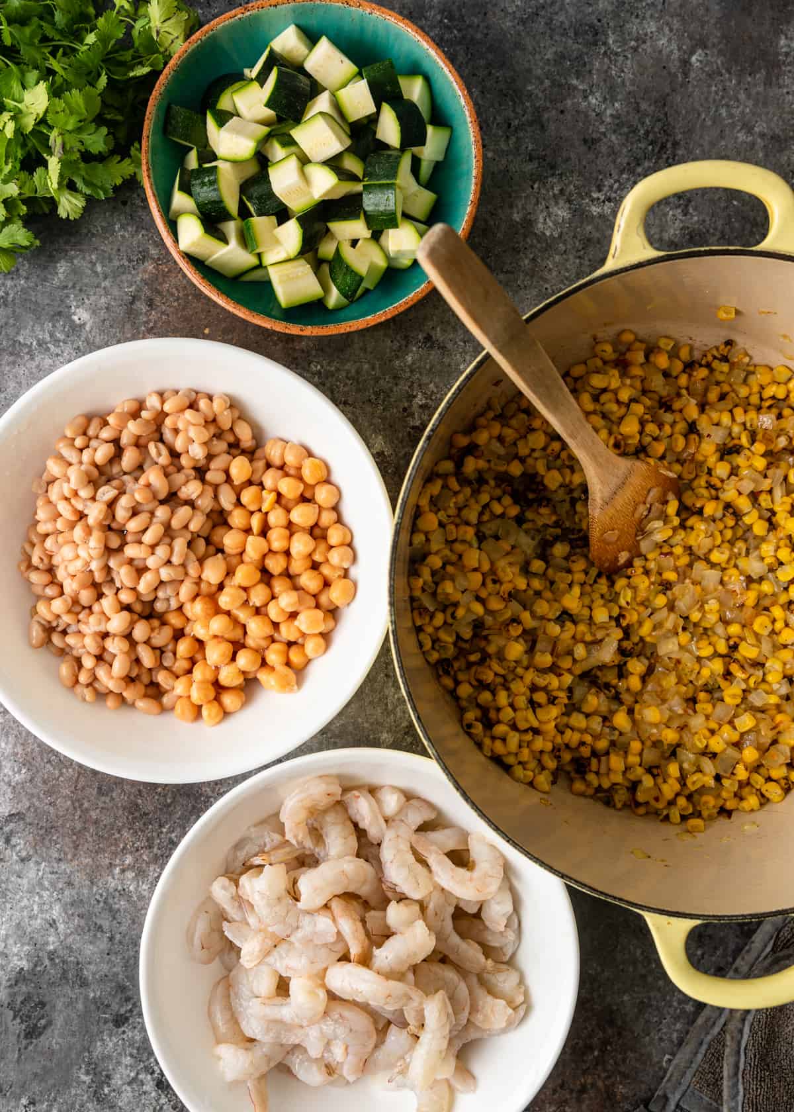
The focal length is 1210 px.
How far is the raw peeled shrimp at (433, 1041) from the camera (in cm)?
52.8
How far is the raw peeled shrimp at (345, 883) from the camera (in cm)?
54.0
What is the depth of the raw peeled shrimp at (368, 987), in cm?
52.5
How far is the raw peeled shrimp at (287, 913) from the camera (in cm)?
54.2
